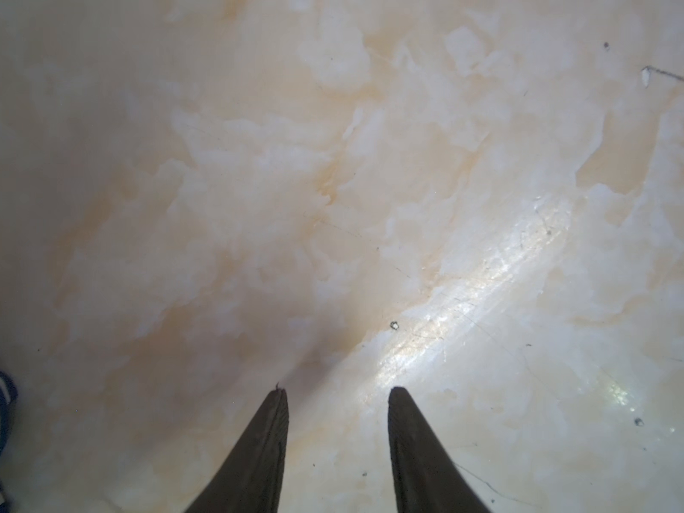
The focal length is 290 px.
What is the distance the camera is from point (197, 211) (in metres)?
0.12

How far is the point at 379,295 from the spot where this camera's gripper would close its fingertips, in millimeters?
49

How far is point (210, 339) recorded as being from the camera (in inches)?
4.80

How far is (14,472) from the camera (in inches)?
4.82

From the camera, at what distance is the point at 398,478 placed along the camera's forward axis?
0.09m

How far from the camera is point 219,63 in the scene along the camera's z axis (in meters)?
0.11

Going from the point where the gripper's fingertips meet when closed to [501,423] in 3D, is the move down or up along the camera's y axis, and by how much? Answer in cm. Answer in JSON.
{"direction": "down", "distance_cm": 2.3}

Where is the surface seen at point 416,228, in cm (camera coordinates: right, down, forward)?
(3.1, -1.1, 12.3)

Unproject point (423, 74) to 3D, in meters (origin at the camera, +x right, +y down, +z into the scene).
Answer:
(0.033, -0.069, 0.116)

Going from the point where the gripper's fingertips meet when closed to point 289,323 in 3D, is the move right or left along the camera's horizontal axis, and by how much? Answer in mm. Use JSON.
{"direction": "left", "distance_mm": 19}

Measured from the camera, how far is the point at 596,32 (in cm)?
11.9

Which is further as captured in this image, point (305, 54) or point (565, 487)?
point (565, 487)

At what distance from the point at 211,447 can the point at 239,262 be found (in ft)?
0.26

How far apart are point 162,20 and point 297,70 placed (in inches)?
2.16

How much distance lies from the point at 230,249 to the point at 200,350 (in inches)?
1.70

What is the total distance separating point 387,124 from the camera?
0.384 feet

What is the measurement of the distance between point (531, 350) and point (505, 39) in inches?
4.89

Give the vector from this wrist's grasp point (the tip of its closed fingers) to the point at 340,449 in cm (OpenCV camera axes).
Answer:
(0.3, 3.3, 3.7)

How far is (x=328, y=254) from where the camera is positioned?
12.1 cm

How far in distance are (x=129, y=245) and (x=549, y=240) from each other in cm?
17.8

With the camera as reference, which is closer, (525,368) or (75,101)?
(75,101)

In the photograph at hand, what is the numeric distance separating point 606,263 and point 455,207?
72 millimetres

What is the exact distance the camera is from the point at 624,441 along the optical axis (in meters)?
0.14

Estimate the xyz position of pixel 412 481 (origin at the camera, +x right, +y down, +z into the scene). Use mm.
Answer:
(17, 51, 72)
